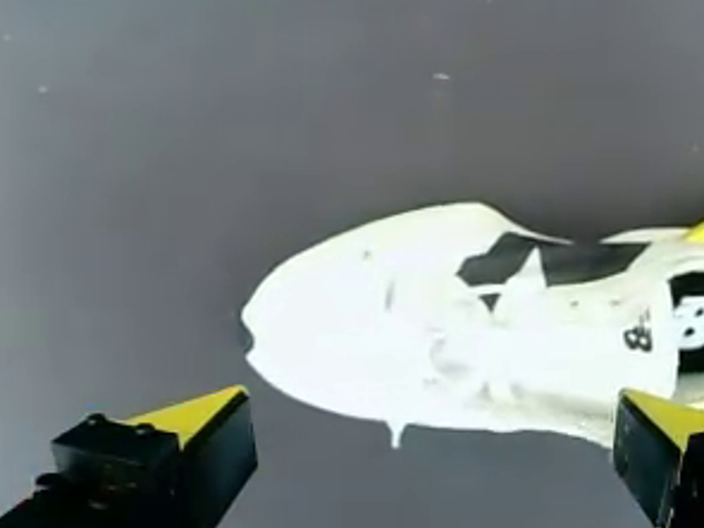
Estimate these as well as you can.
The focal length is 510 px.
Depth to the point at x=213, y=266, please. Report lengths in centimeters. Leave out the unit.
31.3
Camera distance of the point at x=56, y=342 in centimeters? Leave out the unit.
35.0
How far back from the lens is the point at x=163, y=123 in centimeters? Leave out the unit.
31.1
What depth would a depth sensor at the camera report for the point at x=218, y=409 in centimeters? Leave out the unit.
9.9
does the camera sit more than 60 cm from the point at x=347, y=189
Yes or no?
No
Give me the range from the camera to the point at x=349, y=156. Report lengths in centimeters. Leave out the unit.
28.9
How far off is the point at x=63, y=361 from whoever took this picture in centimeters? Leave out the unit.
35.0
